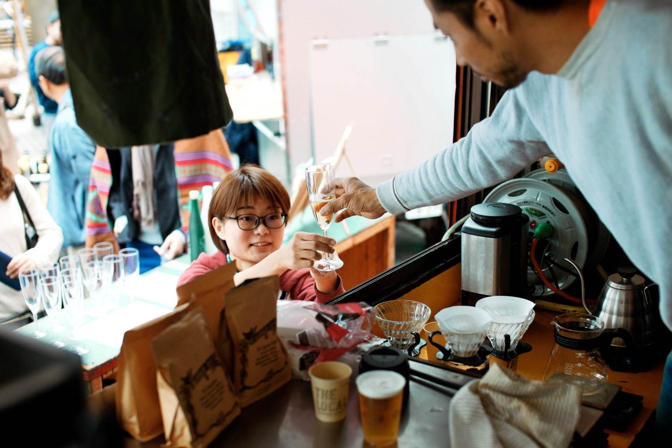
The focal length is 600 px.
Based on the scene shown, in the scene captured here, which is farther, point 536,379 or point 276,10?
point 276,10

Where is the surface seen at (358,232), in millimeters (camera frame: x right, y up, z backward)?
(120, -46, -3148)

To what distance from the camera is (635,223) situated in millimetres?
984

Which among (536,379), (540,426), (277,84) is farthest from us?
(277,84)

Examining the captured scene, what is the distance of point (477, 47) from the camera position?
3.25 ft

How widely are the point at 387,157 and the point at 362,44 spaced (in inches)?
29.8

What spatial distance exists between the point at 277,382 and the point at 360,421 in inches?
6.9

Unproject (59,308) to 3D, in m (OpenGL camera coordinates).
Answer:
(-0.93, -0.29, -2.01)

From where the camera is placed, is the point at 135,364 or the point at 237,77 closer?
the point at 135,364

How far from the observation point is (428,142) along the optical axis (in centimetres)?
410

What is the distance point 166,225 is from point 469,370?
218cm

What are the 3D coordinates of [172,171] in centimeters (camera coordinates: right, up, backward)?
(-83, 26, -301)

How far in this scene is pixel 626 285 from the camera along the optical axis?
1541 mm

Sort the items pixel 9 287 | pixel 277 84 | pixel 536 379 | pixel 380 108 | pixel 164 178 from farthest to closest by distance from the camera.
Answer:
pixel 277 84 → pixel 380 108 → pixel 164 178 → pixel 9 287 → pixel 536 379

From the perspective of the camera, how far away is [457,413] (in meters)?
0.86

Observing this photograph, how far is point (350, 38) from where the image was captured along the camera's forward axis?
158 inches

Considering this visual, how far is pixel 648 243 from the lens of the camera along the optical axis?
969 mm

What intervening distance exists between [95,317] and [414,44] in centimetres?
274

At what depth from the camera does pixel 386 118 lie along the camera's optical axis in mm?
3994

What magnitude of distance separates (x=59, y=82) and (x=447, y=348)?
273 centimetres

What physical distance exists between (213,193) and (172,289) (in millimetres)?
627

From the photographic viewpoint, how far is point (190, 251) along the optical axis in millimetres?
2523

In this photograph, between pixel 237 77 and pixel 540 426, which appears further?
pixel 237 77
